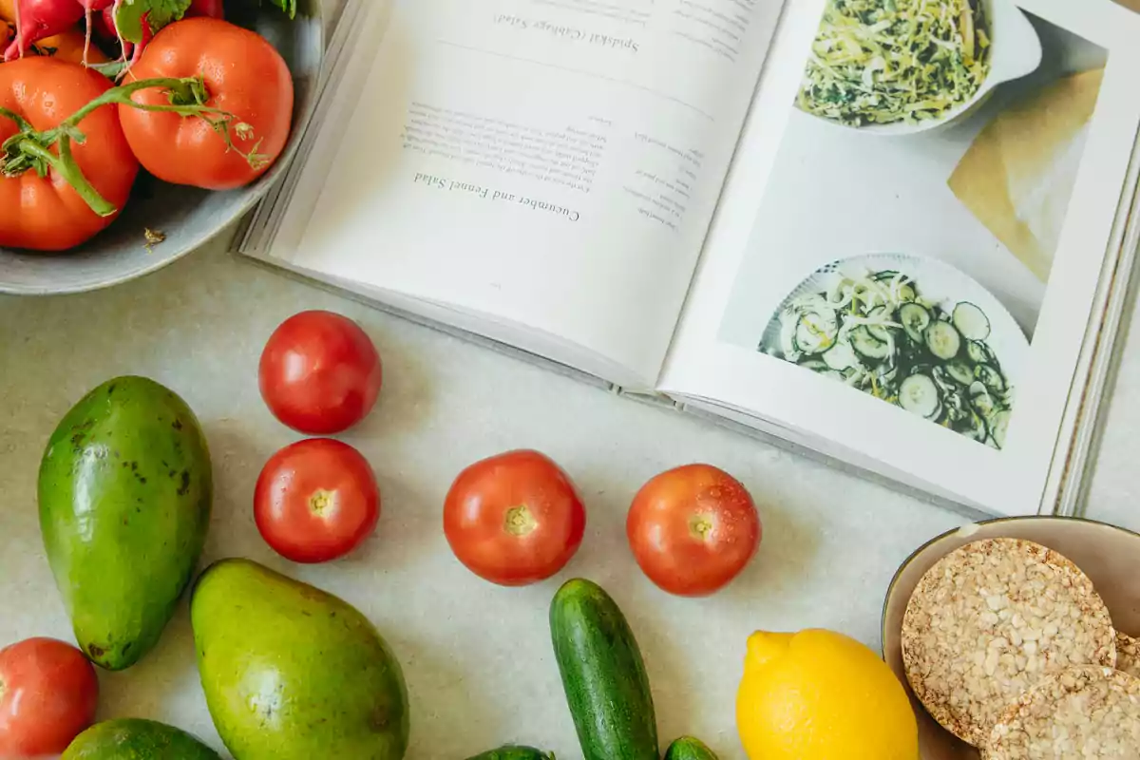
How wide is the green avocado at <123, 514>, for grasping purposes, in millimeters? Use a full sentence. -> To fit around the green avocado at <123, 514>, the fingers should spread 73 mm.
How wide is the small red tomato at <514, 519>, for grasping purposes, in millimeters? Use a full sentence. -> To fit around the small red tomato at <514, 519>, the fingers should spread 64 mm.
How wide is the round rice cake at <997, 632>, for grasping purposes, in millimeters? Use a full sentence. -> To fit around the round rice cake at <997, 632>, the fingers should spread 92 mm.
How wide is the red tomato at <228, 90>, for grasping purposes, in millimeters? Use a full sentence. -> To fit around the red tomato at <228, 90>, the fingers should spread 71 mm.
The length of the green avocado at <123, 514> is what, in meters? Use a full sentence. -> In real life, the green avocado at <123, 514> is about 0.126 m long.
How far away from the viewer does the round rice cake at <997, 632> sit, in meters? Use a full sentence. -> The camera sees the round rice cake at <997, 632> at a depth of 0.642 m.
